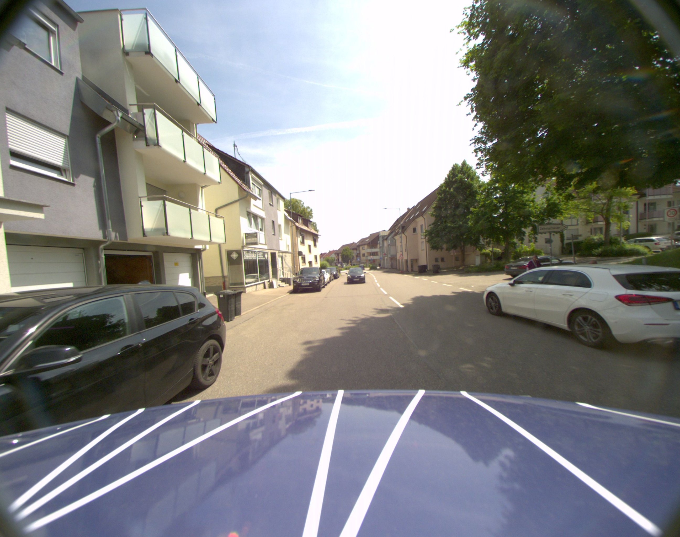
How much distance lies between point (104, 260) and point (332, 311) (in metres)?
7.52

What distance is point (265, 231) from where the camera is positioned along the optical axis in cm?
1872

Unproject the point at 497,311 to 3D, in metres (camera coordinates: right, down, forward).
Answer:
(4.36, 1.12, 6.67)

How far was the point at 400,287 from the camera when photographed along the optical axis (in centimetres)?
1704

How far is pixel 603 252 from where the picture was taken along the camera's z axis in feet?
82.5

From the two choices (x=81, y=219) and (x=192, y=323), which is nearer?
(x=192, y=323)

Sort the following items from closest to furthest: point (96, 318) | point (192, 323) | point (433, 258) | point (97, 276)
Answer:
point (96, 318)
point (192, 323)
point (97, 276)
point (433, 258)

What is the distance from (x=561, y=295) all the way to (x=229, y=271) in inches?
700

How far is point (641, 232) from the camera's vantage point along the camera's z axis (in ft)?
101

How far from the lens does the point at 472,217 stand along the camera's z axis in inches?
1017

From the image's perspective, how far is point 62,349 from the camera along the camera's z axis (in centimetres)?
288

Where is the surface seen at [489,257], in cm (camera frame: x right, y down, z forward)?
(2049, -190, 3290)

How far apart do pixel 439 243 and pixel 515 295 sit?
26.2 meters

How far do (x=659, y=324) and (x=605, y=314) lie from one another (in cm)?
52

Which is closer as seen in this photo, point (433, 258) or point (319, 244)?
point (433, 258)

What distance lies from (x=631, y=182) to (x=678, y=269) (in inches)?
145

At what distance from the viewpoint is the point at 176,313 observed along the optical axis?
3010mm

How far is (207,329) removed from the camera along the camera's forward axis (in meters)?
3.41

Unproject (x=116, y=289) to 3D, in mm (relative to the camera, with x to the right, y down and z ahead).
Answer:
(-8488, 699, 9032)

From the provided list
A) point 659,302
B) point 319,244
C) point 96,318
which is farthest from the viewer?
point 319,244

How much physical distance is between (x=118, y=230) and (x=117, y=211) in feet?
1.88

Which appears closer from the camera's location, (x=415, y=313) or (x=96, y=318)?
(x=96, y=318)

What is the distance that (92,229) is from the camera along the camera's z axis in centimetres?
649
